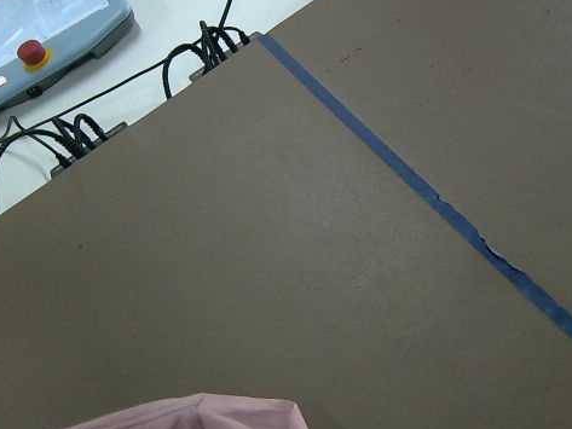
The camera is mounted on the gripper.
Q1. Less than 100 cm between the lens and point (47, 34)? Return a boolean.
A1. True

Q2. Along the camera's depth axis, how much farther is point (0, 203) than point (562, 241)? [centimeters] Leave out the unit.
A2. 28.6

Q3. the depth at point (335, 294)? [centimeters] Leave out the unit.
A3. 34.9

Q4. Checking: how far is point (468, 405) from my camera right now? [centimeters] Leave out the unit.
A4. 29.7

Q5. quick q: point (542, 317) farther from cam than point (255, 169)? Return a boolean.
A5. False

